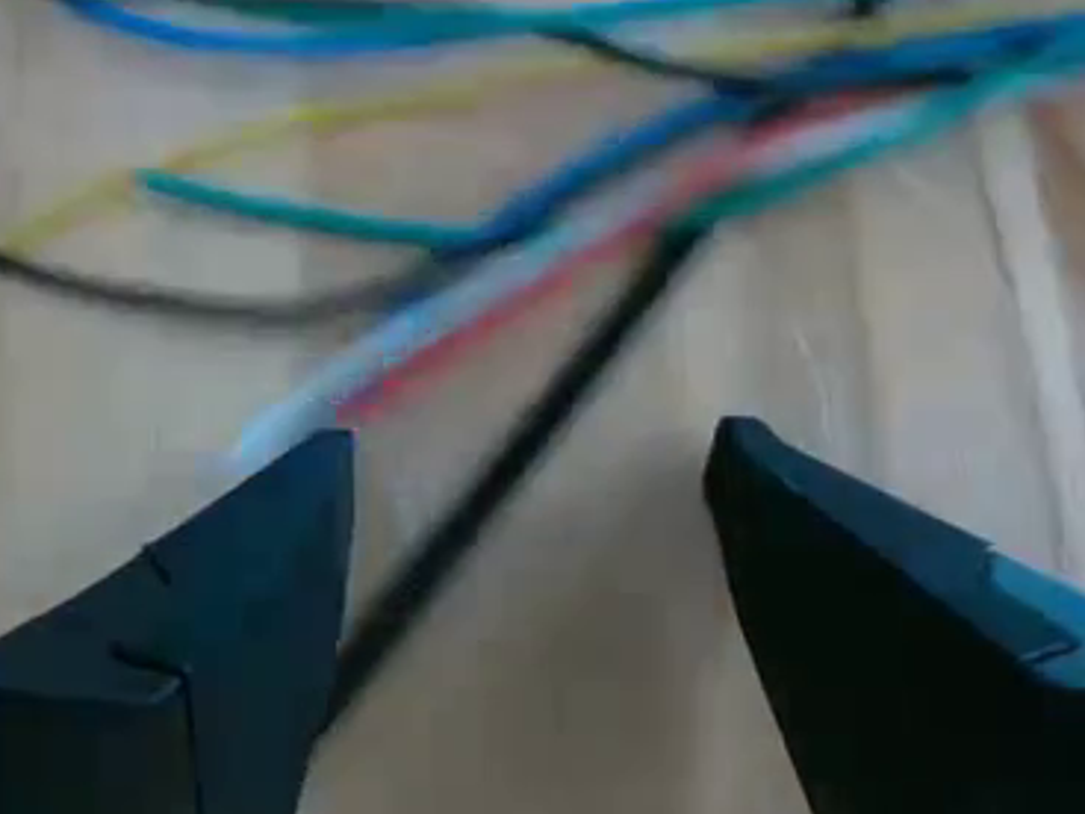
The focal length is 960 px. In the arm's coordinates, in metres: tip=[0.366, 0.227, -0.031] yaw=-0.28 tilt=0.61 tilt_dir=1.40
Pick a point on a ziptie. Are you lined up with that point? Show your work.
Ziptie: pixel (508, 485)
Where the gripper would land, going straight down: (575, 487)
Offset right in the image ≈ -0.008 m
Offset up in the image ≈ 0.000 m
Image right, in the arm's axes = (cos(yaw), sin(yaw)) = (cos(-0.28), sin(-0.28)) = (0.961, -0.276)
Image up, in the arm's axes = (-sin(yaw), cos(yaw)) = (0.276, 0.961)
Move = offset right · image right + offset up · image up = -0.008 · (0.961, -0.276) + 0.000 · (0.276, 0.961) = (-0.008, 0.002) m
New position = tip + move = (0.366, 0.227) + (-0.008, 0.002) = (0.358, 0.229) m
Length of the move = √((-0.008)² + 0.002²) = 0.008 m
Lined up (within 0.02 m)? 0.008 < 0.02, so yes
